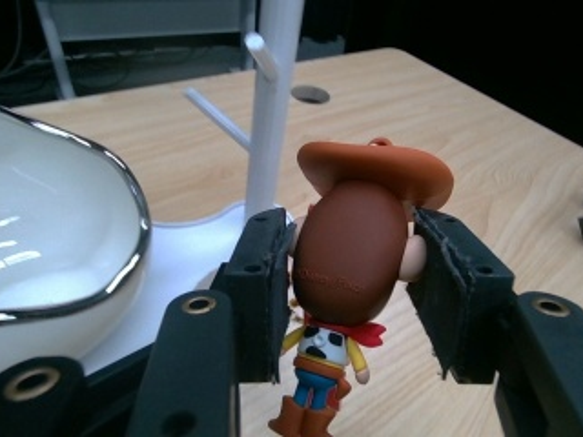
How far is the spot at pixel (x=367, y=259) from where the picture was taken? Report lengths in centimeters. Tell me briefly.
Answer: Relative to the camera, the spot at pixel (x=367, y=259) sits at a depth of 8.9 cm.
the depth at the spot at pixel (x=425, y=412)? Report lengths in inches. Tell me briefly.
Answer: Measured from the camera, the spot at pixel (x=425, y=412) is 8.8 in away.
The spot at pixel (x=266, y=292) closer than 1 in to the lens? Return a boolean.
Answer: false
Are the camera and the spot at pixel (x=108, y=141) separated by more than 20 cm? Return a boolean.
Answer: true
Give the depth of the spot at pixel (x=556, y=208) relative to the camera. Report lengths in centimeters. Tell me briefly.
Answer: The range from the camera to the spot at pixel (x=556, y=208) is 38.3 cm.
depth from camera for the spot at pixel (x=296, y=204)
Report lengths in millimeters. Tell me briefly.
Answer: Along the camera's viewing axis, the spot at pixel (x=296, y=204) is 340 mm out.
